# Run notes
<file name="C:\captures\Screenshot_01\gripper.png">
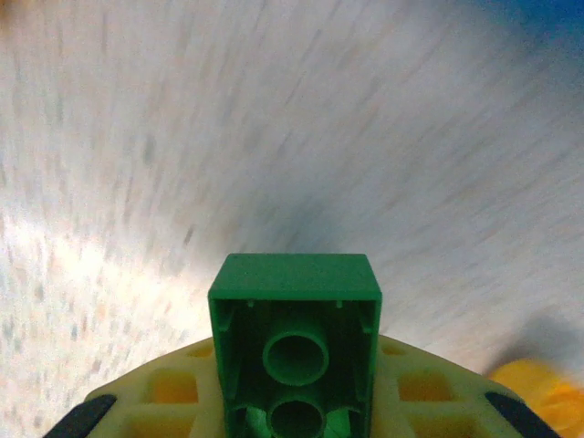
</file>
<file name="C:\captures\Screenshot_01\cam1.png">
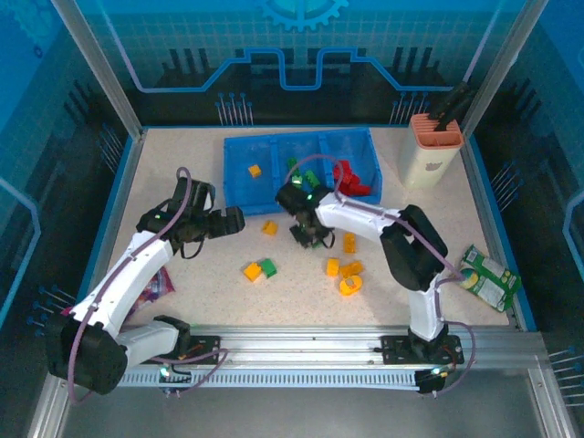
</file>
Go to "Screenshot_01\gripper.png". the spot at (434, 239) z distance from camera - 12.9cm.
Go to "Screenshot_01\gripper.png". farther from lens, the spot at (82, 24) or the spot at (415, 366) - The spot at (82, 24).
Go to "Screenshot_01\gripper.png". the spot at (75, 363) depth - 12.5cm.
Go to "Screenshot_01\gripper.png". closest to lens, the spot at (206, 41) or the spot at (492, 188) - The spot at (206, 41).
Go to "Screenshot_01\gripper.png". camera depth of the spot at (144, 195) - 11.2cm.
